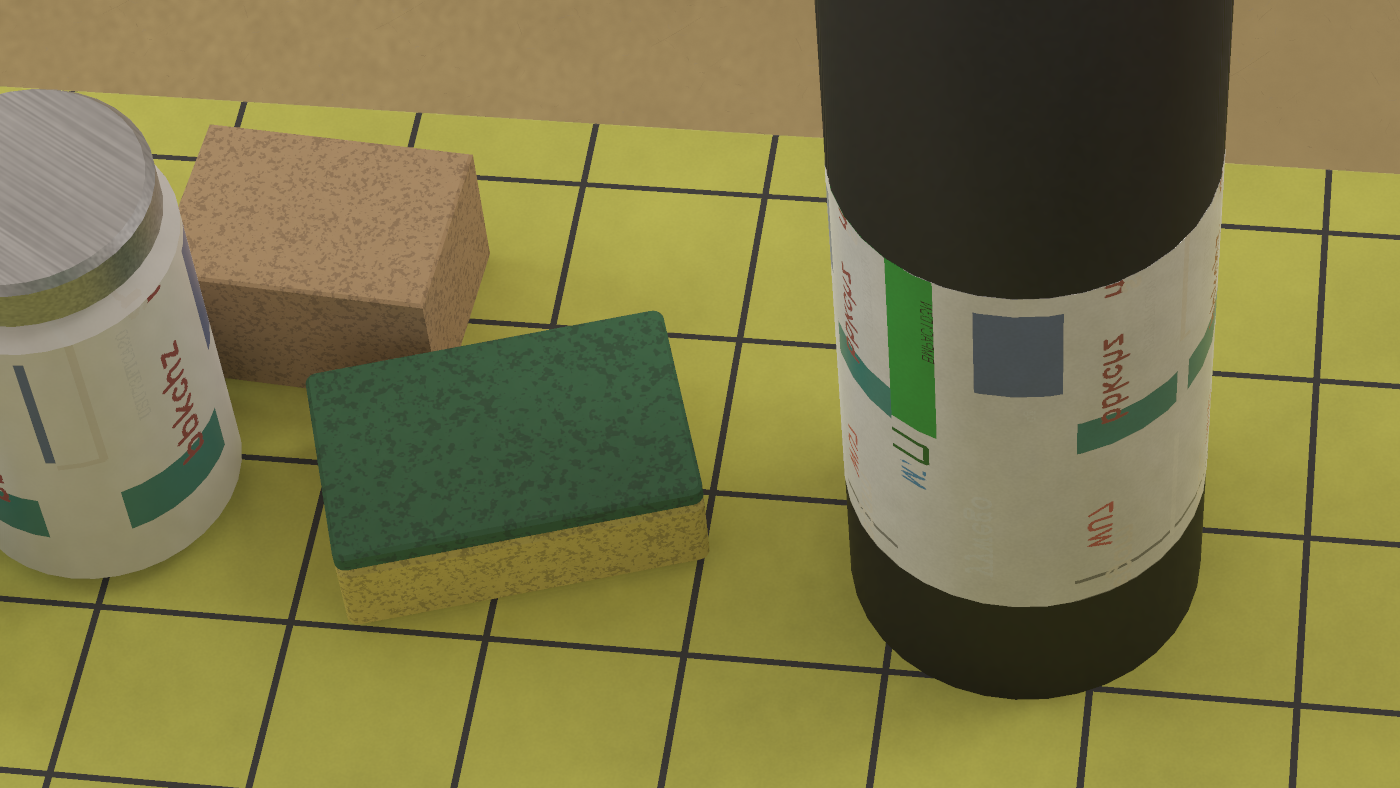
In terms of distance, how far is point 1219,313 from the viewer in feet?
3.316

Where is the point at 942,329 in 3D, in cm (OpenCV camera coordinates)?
(5.3, -1.4, 83.4)

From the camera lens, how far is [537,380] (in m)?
0.973

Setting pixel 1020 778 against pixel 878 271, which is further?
pixel 1020 778

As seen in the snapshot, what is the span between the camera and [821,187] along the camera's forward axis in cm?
104.7

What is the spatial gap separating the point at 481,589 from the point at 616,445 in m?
0.050

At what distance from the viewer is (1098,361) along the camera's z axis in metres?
0.839

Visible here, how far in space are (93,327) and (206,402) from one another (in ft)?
0.195

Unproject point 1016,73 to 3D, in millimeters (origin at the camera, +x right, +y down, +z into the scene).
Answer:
(63, -64, 763)

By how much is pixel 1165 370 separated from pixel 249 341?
0.266 meters

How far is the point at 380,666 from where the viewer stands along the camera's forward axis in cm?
96.0

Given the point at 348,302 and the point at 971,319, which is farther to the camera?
the point at 348,302

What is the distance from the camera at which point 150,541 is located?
0.969 metres

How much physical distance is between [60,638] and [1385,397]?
34.5cm

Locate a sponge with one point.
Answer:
(506, 467)

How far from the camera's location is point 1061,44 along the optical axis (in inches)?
29.81

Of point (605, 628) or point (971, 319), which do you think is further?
point (605, 628)

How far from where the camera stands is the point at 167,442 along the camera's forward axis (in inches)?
37.32
